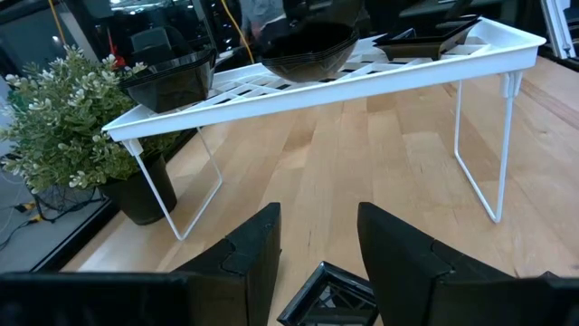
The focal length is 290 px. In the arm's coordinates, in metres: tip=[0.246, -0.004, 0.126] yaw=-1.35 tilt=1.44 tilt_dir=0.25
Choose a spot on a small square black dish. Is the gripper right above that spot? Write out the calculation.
Small square black dish: at (332, 302)
Going straight down, the gripper lands: below the image
Gap right in the image ≈ -0.008 m
Gap up in the image ≈ 0.065 m
Image right, in the arm's axes = (cos(yaw), sin(yaw)) = (cos(-1.35), sin(-1.35)) = (0.219, -0.976)
Image up, in the arm's axes = (-sin(yaw), cos(yaw)) = (0.976, 0.219)
Move = gap right * image right + gap up * image up = -0.008 * (0.219, -0.976) + 0.065 * (0.976, 0.219) = (0.062, 0.022) m
Target = tip + move = (0.246, -0.004) + (0.062, 0.022) = (0.308, 0.018) m
Distance to move = sqrt(0.062^2 + 0.022^2) = 0.066 m
Lined up (within 0.02 m)? 0.066 >= 0.02, so no
